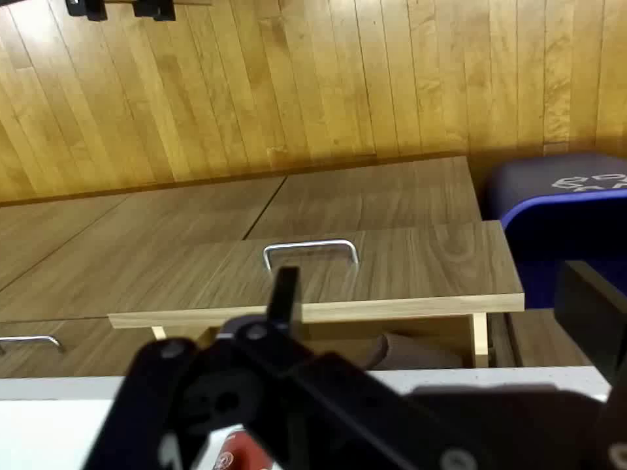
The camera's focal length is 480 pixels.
The z-distance from the camera to pixel (x=188, y=430) is 0.107 meters.
The z-distance from the camera to pixel (x=230, y=74) is 1.181 meters.
The z-distance from the camera to pixel (x=538, y=49) is 1.019 meters.
The z-distance from the camera to pixel (x=464, y=18) is 1.021 meters.
The z-distance from the camera to pixel (x=408, y=292) is 0.452 meters.
The z-distance from the camera to pixel (x=535, y=87) is 1.057 meters.
Pixel (x=119, y=50) appears at a camera distance of 1.217 meters.
